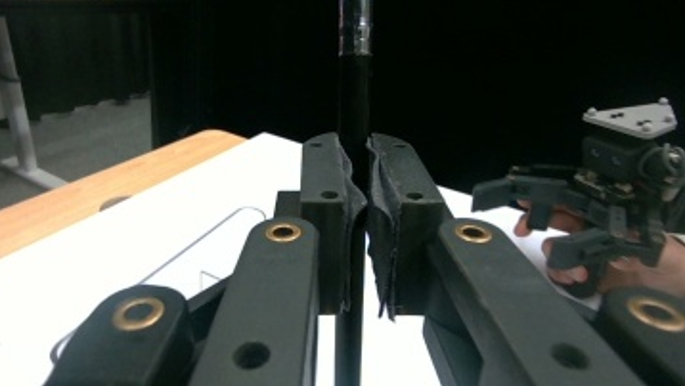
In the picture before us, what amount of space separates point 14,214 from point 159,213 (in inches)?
5.46

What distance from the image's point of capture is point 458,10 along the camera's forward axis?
2.287 ft

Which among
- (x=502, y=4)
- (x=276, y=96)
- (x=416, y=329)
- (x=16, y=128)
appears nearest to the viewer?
(x=416, y=329)

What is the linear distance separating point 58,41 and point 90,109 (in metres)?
0.427

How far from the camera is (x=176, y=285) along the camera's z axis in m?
0.322

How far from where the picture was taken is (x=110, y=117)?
2340 mm

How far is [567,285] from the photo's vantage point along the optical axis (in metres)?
0.382

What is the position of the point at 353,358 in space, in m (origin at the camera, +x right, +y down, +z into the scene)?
(0.003, 0.042, 0.107)

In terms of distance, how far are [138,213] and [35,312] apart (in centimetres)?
13.8

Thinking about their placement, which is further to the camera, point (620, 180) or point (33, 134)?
point (33, 134)

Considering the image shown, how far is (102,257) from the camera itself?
337 mm

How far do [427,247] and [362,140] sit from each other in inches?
1.42

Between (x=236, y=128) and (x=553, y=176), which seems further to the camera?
(x=236, y=128)

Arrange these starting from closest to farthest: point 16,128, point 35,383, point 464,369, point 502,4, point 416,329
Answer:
point 464,369
point 35,383
point 416,329
point 502,4
point 16,128

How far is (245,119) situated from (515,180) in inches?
35.22

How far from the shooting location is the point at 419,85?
2.497ft

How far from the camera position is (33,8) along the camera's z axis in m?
0.934

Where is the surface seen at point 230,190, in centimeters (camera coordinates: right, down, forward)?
(-12.8, -0.3, 46.9)

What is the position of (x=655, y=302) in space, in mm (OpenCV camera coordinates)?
(46, 16, 62)

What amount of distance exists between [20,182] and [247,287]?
1.978 m

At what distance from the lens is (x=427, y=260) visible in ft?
0.277

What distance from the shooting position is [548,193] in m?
0.356

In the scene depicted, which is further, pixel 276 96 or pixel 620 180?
pixel 276 96
